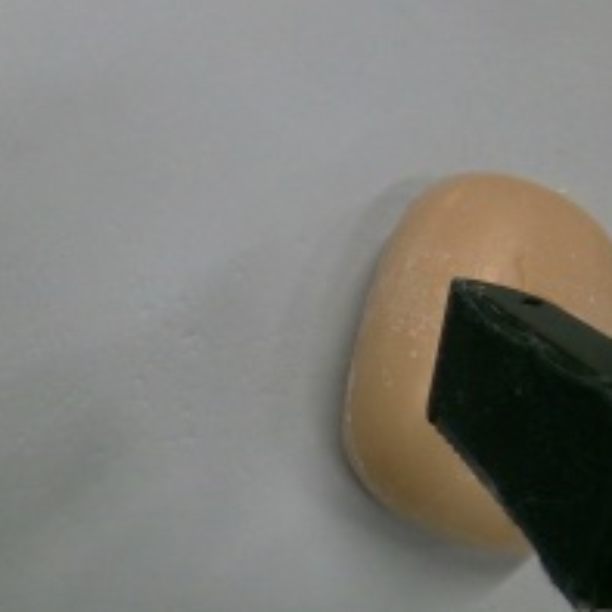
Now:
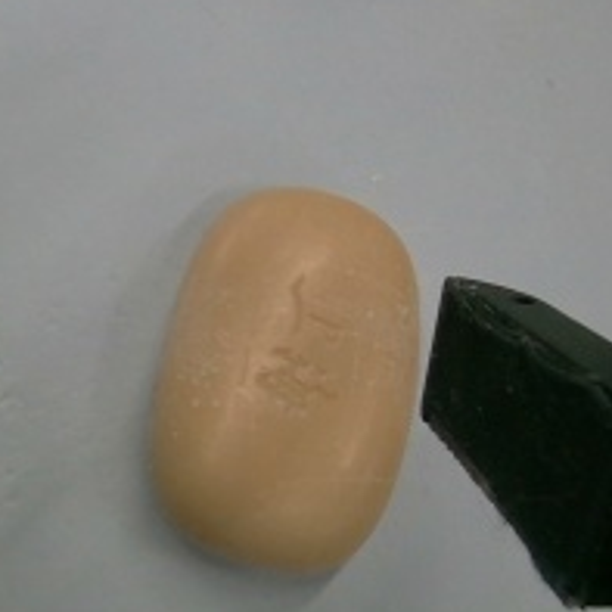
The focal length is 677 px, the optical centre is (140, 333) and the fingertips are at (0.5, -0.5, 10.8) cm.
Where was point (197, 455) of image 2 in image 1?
[411, 406]
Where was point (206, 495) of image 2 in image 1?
[417, 451]
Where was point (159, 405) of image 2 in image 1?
[363, 359]
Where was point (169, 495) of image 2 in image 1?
[372, 448]
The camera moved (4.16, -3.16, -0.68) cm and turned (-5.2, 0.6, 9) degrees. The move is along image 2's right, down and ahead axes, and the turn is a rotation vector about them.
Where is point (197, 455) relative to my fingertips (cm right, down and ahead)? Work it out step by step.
In image 1: (411, 406)
Lens distortion: small
With the camera's turn undone = (411, 406) rotated by (5.2, -0.6, -9) degrees = (405, 302)
Shift in x = 405 - 197 = 208 px
Pixels from centre = 405 - 140 = 265 px
Depth = (focal length * move right - pixels from centre * move ahead) / shift = (677 * 4.16 - 265 * (-0.68)) / 208 = (2816.32 - (-180.2)) / 208 = 2996.52 / 208 = 14.4 cm
Right of the camera = (x - centre x) * depth / focal length = (197 - 140) * 14.4 / 677 = 1.2 cm
Down from the camera = (y - centre y) * depth / focal length = (455 - 333) * 14.4 / 677 = 2.6 cm
Offset = (right, down, depth) - fingertips = (1.2, 2.6, 14.4) - (0.5, -0.5, 10.8) = (0.7, 3.1, 3.6) cm
Between the fingers? no
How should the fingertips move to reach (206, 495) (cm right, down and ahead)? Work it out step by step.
In image 1: (417, 451)
Lens distortion: small
With the camera's turn undone = (417, 451) rotated by (5.2, -0.6, -9) degrees = (416, 345)
Shift in x = 416 - 206 = 210 px
Pixels from centre = 416 - 140 = 276 px
Depth = (focal length * move right - pixels from centre * move ahead) / shift = (677 * 4.16 - 276 * (-0.68)) / 210 = (2816.32 - (-187.68)) / 210 = 3004 / 210 = 14.3 cm
Right of the camera = (x - centre x) * depth / focal length = (206 - 140) * 14.3 / 677 = 1.4 cm
Down from the camera = (y - centre y) * depth / focal length = (495 - 333) * 14.3 / 677 = 3.4 cm
Offset = (right, down, depth) - fingertips = (1.4, 3.4, 14.3) - (0.5, -0.5, 10.8) = (0.9, 3.9, 3.5) cm
Between the fingers? no
